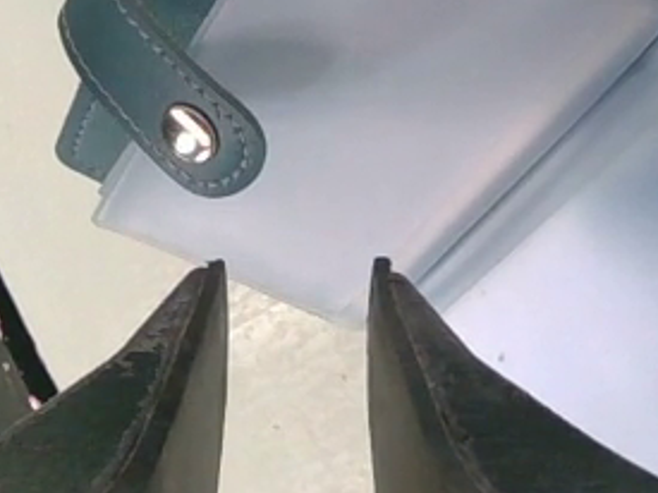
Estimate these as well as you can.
Query: Need depth of the surface at (264, 70) from the camera. Answer in inches. Leave out the unit.
Result: 5.9
Query: Looking at this photo, what's the depth of the surface at (34, 238)? Answer in inches. Leave out the unit.
Result: 12.6
Query: how far is it the surface at (374, 84) to the surface at (293, 75)
Answer in inches. Leave out the unit.
Result: 0.5
Query: How far are the surface at (405, 1) and the surface at (400, 118) from each other? Answer in inches. Leave out the unit.
Result: 0.8
Query: What's the distance to the surface at (400, 118) from the camera position? Answer in inches. Leave out the unit.
Result: 6.1
Query: How far from the surface at (264, 70) is the surface at (34, 238)? Answer in inches. Leave out the unit.
Result: 7.5
Query: Who's farther from the camera here, the surface at (374, 84) or the surface at (611, 427)?
Result: surface at (611, 427)
